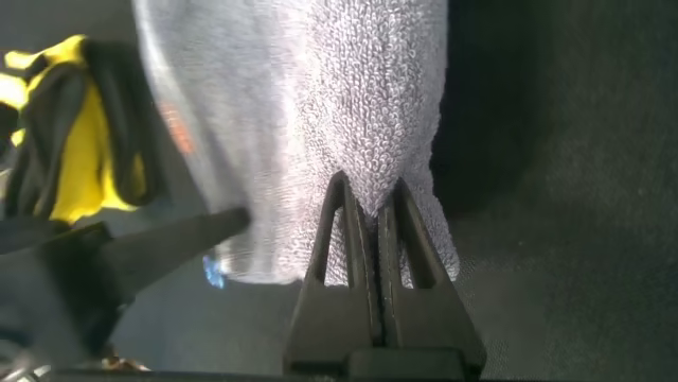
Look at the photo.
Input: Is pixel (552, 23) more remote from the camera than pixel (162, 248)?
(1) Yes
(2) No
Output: 2
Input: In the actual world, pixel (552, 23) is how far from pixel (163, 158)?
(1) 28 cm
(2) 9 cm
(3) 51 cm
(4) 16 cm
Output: 1
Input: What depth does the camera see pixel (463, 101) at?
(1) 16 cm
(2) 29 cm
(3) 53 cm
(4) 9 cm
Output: 1
